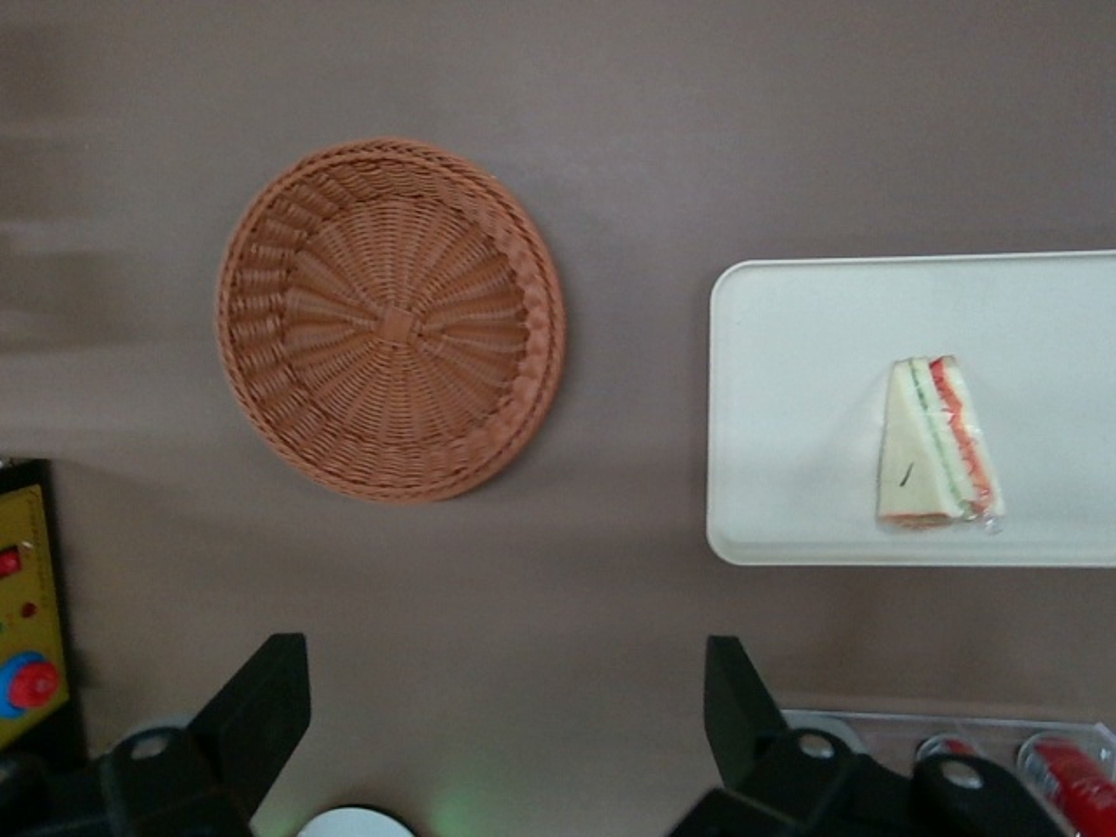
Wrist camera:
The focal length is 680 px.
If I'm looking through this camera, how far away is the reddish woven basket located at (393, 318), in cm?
58.2 cm.
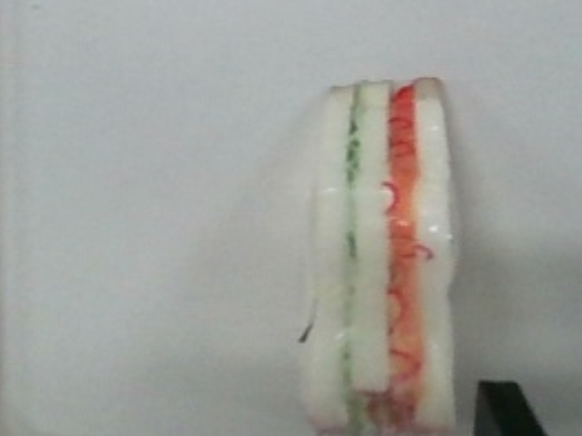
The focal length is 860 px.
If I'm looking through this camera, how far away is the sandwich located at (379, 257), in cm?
30.7 cm.
